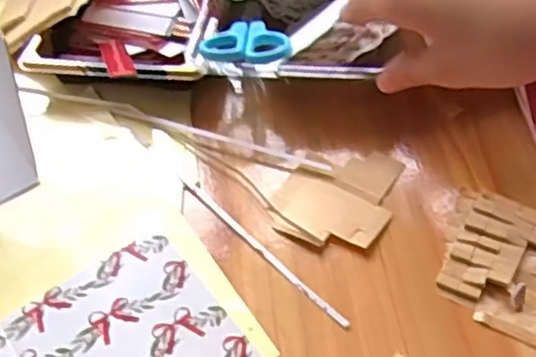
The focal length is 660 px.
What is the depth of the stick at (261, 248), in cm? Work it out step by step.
Edge pixels: (180, 180), (350, 328)
True span ≈ 11.2 cm
Span in the image = √((350 - 180)² + (328 - 180)²) = 225 px
Depth = focal length · true span / span in the image = 660 · 11.2 / 225 = 32.9 cm
